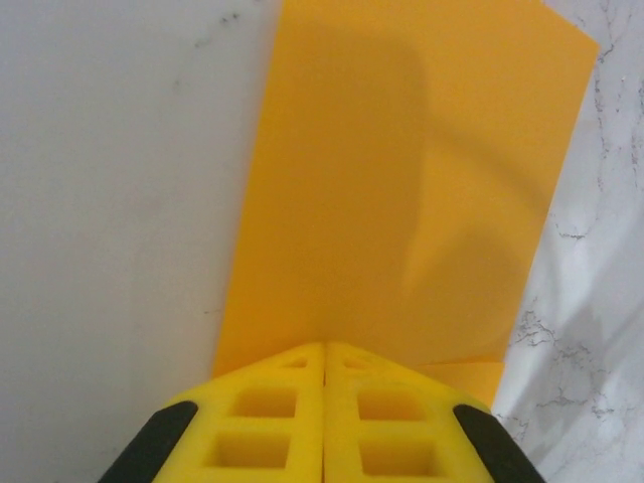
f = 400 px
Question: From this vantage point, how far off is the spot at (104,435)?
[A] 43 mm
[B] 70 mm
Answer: [B] 70 mm

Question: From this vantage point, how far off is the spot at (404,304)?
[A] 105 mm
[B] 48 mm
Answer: [A] 105 mm

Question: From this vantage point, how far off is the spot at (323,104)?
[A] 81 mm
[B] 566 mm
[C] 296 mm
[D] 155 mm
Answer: [A] 81 mm

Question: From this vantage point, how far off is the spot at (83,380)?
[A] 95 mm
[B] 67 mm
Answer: [B] 67 mm

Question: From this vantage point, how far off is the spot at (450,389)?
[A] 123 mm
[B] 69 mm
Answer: [B] 69 mm

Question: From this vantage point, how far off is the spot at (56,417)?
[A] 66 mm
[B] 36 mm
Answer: [A] 66 mm

